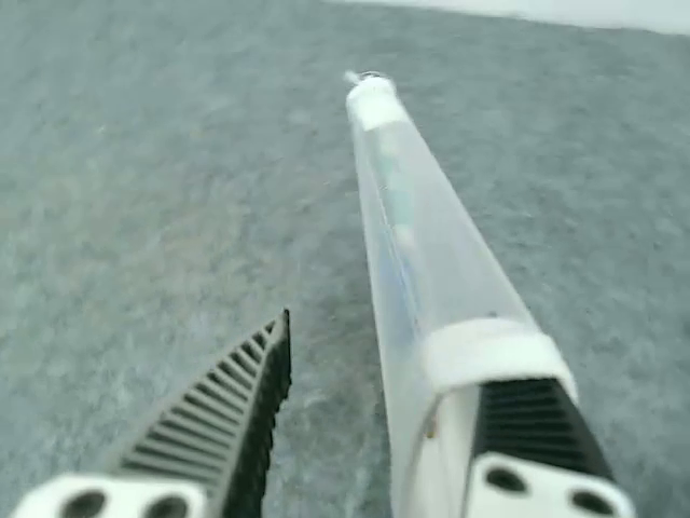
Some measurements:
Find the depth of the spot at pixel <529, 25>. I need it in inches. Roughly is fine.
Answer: 16 in.
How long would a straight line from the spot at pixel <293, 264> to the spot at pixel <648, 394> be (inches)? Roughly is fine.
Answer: 9 in.
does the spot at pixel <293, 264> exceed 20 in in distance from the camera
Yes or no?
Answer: No.
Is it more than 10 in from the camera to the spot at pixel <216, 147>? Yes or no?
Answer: Yes.
